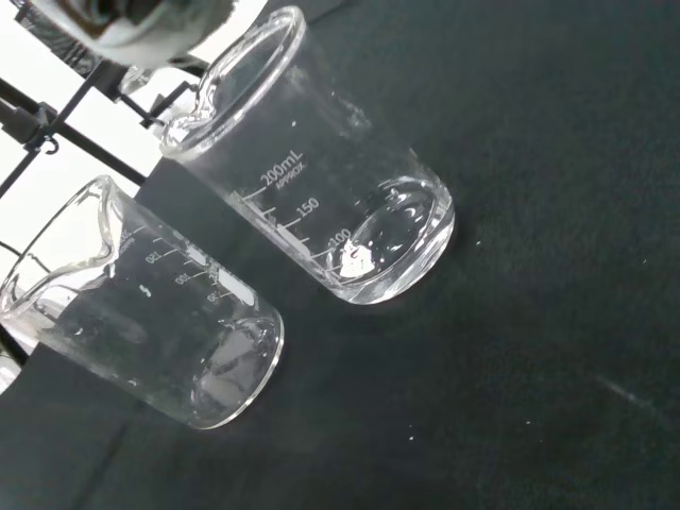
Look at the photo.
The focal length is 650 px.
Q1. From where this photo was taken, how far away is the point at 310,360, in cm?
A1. 26.4 centimetres

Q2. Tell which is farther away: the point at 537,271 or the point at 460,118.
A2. the point at 460,118

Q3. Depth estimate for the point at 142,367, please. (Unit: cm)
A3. 25.7 centimetres

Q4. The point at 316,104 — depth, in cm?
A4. 21.6 centimetres

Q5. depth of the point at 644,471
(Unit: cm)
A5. 15.2 centimetres

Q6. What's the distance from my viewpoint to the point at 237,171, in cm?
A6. 22.3 centimetres

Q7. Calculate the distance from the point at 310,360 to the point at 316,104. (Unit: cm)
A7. 10.5 centimetres

